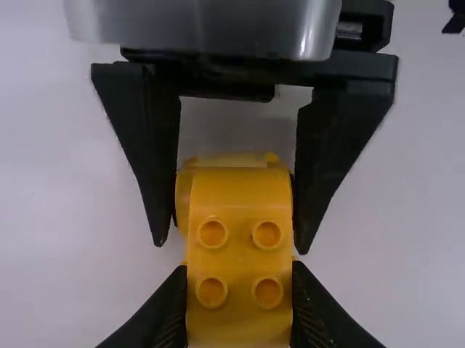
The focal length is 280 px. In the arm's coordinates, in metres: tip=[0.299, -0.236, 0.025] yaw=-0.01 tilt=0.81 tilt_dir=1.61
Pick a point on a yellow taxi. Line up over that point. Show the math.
Yellow taxi: at (240, 254)
Going straight down, the gripper lands at: (240, 279)
Error right in the image ≈ 0.000 m
Error up in the image ≈ 0.007 m
Image right, in the arm's axes = (cos(yaw), sin(yaw)) = (cos(-0.01), sin(-0.01)) = (1.000, -0.010)
Image up, in the arm's axes = (-sin(yaw), cos(yaw)) = (0.010, 1.000)
Move = error right × image right + error up × image up = 0.000 × (1.000, -0.010) + 0.007 × (0.010, 1.000) = (0.000, 0.007) m
New position = tip + move = (0.299, -0.236) + (0.000, 0.007) = (0.299, -0.229) m
Distance to move = √(0.000² + 0.007²) = 0.007 m
Lined up before moving (within 0.02 m)? 0.007 < 0.02, so yes
